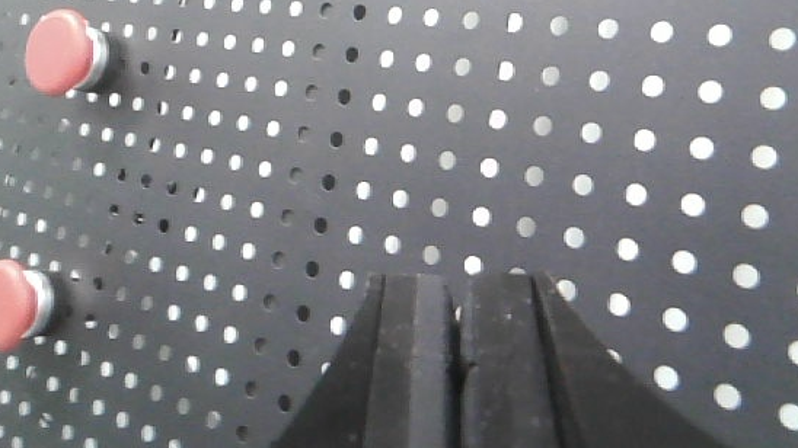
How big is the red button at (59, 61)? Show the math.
True span ~ 3.7 cm
Opposite edges: (59, 10), (59, 95)
Span in pixels = 95 - 10 = 85 px
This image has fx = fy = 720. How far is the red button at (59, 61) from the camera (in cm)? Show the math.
Distance from the camera = focal length * true span / span in pixels = 720 * 3.7 / 85 = 31.3 cm
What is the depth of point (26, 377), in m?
0.331
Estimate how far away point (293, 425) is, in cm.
7.5
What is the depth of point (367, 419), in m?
0.077
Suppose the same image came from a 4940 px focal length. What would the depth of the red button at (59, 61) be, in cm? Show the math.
Distance from the camera = focal length * true span / span in pixels = 4940 * 3.7 / 85 = 215.0 cm
